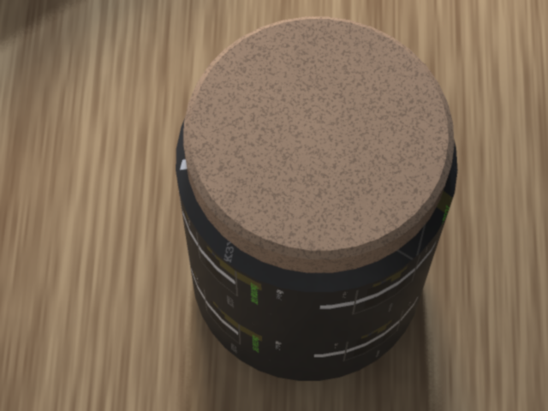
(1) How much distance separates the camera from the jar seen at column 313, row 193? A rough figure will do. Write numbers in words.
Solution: Thirty-seven centimetres.
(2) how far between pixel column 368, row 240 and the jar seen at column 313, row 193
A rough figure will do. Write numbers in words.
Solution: Two centimetres.
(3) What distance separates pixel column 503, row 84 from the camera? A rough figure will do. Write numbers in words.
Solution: Fifty-three centimetres.
